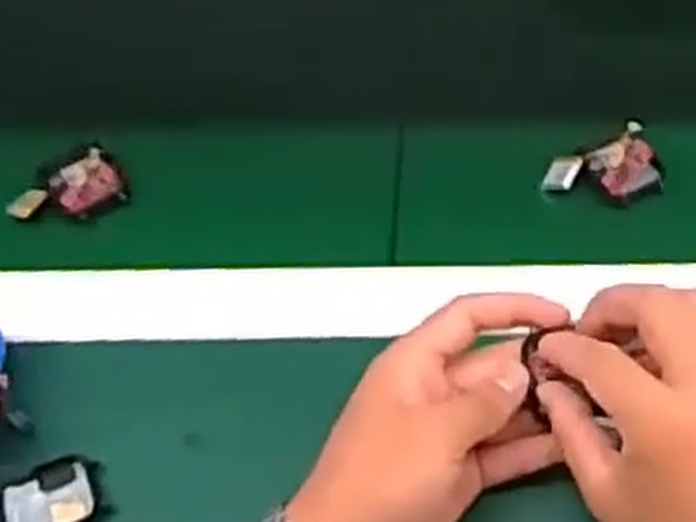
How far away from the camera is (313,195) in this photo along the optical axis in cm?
63.0

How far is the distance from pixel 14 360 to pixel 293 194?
0.161 m

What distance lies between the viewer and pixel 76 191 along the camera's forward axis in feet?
2.087

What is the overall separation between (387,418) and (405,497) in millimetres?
32

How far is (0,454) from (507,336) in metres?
0.234

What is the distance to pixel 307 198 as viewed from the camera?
63.1 cm

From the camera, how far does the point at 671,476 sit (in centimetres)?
40.3

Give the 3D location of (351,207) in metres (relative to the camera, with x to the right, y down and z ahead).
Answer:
(0.004, -0.028, 0.625)

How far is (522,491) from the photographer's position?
0.501 m

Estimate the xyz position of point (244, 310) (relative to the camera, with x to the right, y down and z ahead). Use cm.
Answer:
(-5.1, 2.6, 61.3)

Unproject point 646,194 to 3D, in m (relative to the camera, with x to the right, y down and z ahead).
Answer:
(0.153, -0.036, 0.585)

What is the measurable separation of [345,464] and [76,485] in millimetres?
150

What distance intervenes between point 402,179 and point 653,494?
260 mm

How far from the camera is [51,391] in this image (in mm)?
567

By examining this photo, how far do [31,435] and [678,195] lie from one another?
33.7cm

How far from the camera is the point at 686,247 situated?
594 millimetres

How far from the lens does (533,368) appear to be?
472mm

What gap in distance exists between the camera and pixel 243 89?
32.29 inches
